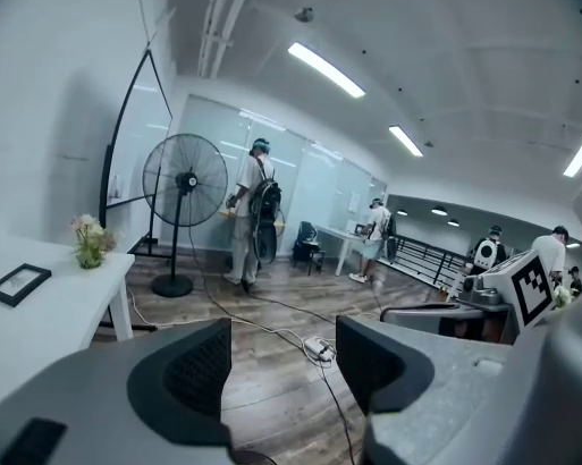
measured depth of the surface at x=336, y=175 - 12.6 feet
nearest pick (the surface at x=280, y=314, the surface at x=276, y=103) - the surface at x=280, y=314
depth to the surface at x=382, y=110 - 10.2 feet
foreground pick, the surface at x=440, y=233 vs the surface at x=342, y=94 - the surface at x=342, y=94
